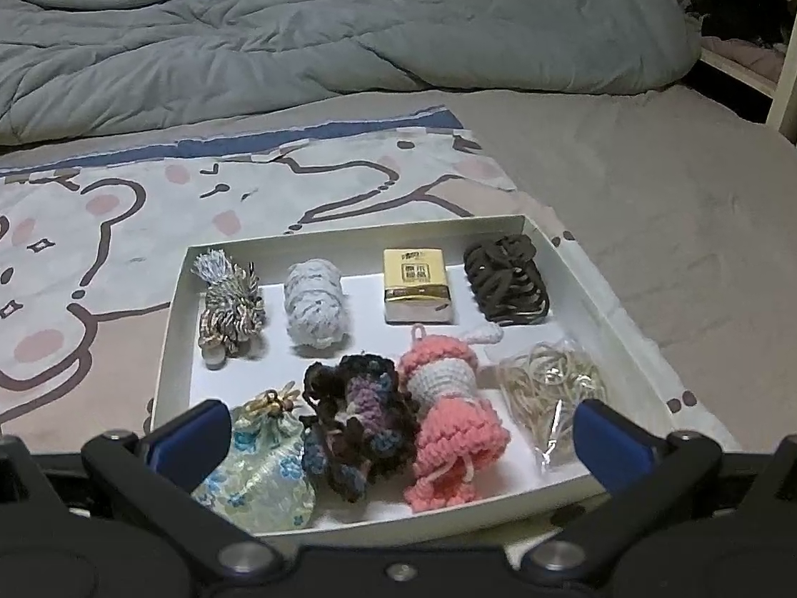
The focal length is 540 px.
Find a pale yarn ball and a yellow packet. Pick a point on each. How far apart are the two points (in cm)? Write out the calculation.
Pale yarn ball: at (317, 306), depth ≈ 39.6 cm
Yellow packet: at (417, 286), depth ≈ 43.7 cm
Difference across the image ≈ 7.7 cm
Depth difference = 43.7 − 39.6 = 4.1 cm
Distance = √(difference across the image² + depth difference²) = √(7.7² + 4.1²) = 8.7 cm
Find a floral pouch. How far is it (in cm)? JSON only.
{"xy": [263, 481], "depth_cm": 28.5}
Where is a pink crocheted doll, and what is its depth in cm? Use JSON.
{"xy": [449, 420], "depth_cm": 29.9}
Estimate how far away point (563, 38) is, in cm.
96.0
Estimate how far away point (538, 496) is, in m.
0.272
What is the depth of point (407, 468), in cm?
30.9
